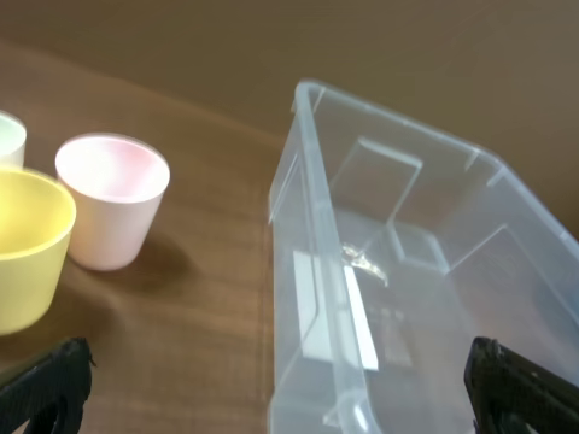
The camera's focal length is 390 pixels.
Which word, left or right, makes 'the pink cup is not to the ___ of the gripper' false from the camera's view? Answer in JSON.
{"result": "left"}

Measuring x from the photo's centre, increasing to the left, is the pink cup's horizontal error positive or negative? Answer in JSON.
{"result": "positive"}

